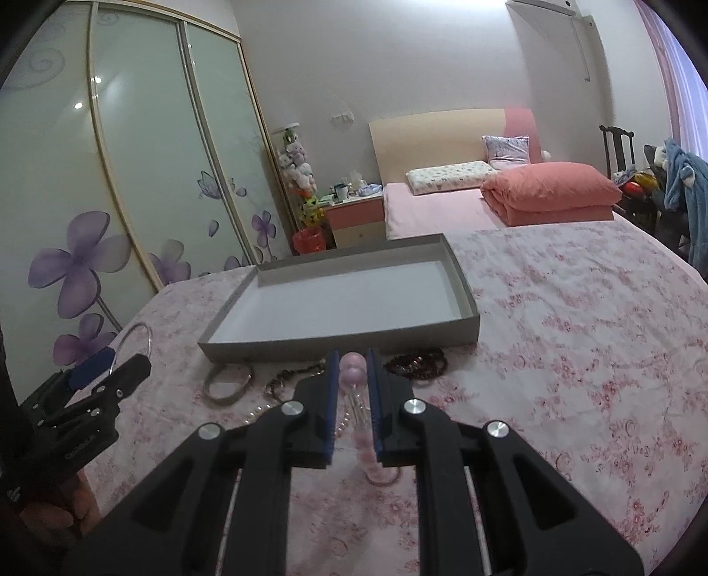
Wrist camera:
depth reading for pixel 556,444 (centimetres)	13.5
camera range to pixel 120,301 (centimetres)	73.3
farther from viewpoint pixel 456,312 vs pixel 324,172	pixel 324,172
